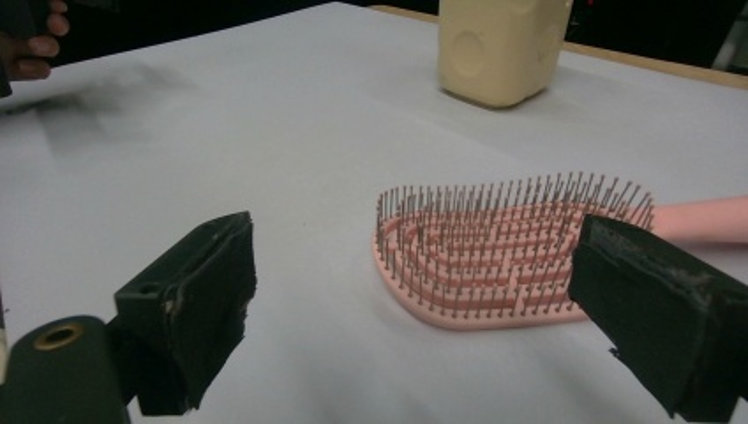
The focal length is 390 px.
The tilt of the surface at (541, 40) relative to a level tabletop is 90 deg.
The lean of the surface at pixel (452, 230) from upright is 85 deg.
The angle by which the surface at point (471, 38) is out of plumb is 1 deg.
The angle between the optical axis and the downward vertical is 50 deg.
